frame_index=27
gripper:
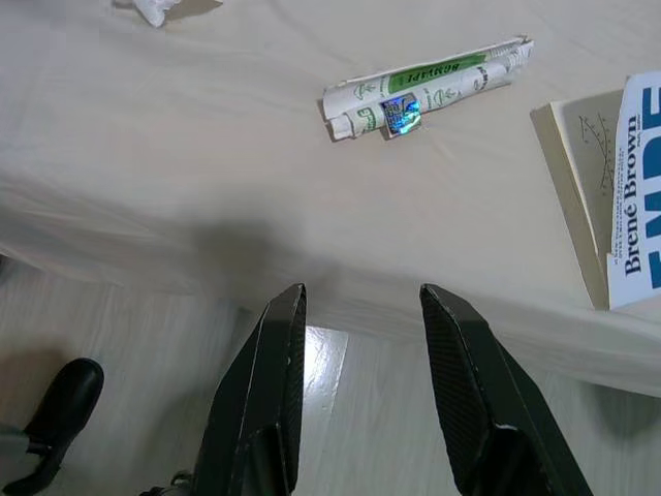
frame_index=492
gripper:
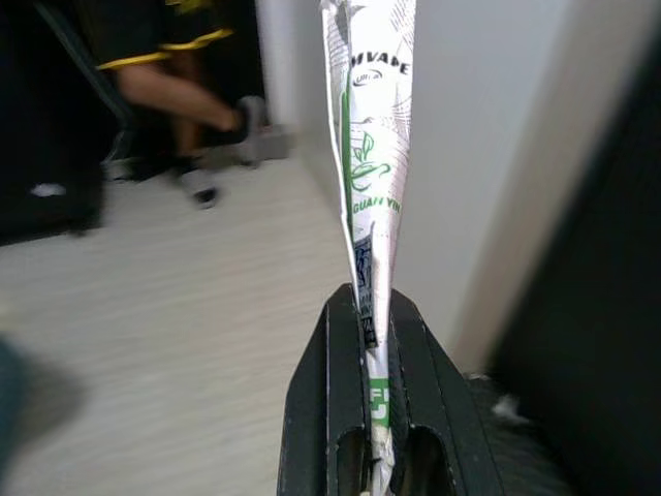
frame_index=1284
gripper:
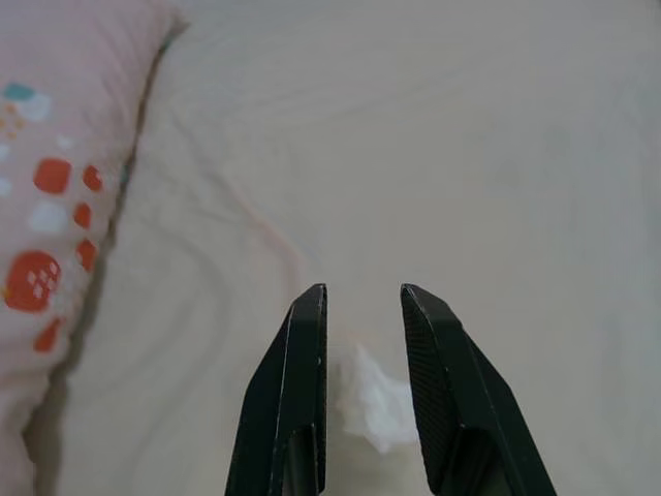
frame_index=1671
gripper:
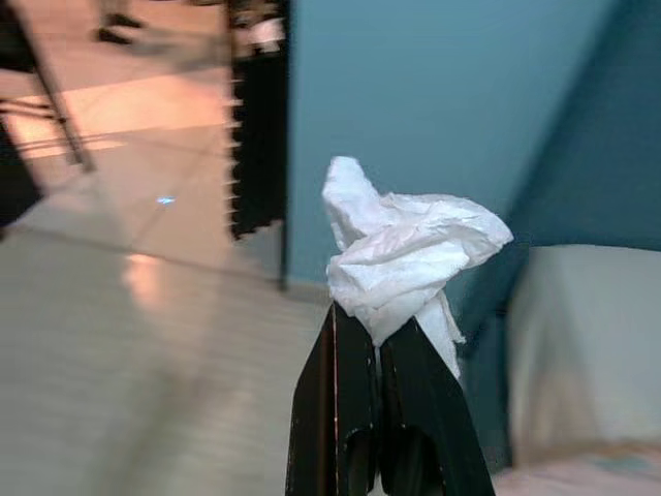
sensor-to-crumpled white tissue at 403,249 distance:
9.0 cm.
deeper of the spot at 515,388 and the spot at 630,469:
The spot at 515,388.
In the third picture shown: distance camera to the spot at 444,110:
50.5 cm.
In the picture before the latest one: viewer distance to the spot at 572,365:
32.8 cm.
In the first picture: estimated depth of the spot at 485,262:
30.2 cm.
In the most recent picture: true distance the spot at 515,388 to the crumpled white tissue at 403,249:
60.8 cm.
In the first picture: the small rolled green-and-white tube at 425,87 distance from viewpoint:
30.0 cm.
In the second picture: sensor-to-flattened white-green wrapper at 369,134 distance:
9.7 cm.
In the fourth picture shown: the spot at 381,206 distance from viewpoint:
10.9 cm.
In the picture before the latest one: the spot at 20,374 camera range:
28.1 cm.
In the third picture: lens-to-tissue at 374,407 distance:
31.1 cm.
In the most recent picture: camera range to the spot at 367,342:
7.9 cm.
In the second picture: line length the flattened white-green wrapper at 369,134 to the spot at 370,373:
5.3 cm.
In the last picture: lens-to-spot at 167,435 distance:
81.1 cm.
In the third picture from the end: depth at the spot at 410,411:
6.9 cm.
